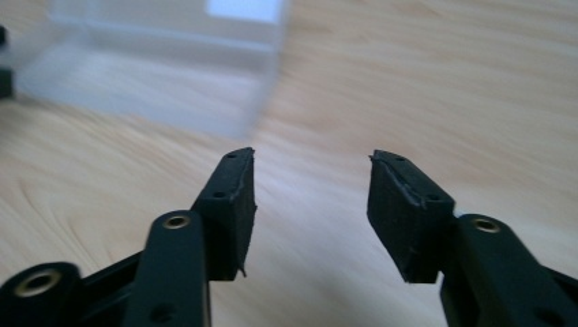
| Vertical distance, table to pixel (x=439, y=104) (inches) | 0 |
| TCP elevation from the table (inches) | 2 |
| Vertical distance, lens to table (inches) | 6 |
